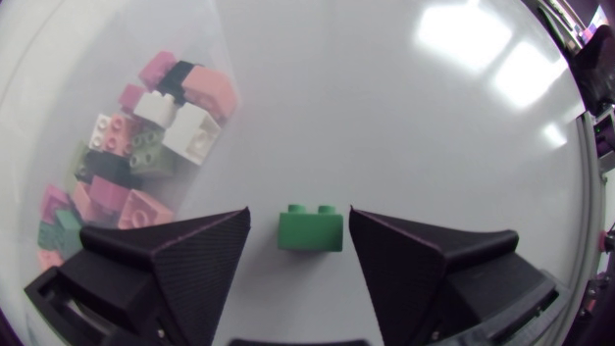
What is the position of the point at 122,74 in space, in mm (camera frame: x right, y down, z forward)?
(-194, -98, 155)

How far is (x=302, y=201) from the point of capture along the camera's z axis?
0.463 ft

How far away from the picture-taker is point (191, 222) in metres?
0.068

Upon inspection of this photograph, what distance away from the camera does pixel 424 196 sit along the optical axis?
0.139 metres

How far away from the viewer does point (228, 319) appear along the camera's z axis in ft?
0.401

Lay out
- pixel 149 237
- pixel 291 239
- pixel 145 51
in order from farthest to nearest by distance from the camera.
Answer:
pixel 145 51, pixel 291 239, pixel 149 237

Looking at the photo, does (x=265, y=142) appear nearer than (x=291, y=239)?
No

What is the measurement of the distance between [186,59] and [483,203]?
0.296m

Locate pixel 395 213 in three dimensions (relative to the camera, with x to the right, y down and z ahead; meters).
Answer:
(0.058, 0.027, 0.137)

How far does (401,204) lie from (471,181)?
0.066m

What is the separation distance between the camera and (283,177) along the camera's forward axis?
0.476 ft

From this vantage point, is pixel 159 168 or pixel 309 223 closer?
pixel 309 223

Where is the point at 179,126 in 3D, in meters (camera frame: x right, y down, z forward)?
(-0.080, -0.028, 0.121)

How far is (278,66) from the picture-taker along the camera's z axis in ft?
0.549

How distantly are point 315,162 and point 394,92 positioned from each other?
86 mm

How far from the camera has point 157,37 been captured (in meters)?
0.191

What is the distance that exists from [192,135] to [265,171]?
53 mm

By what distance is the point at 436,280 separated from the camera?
0.133 ft

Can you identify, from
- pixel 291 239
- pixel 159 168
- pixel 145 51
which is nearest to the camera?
pixel 291 239

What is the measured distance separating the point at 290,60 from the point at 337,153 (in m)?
0.090

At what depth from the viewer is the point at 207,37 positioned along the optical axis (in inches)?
7.16

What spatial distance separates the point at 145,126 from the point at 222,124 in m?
0.059

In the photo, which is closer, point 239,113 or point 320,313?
point 320,313
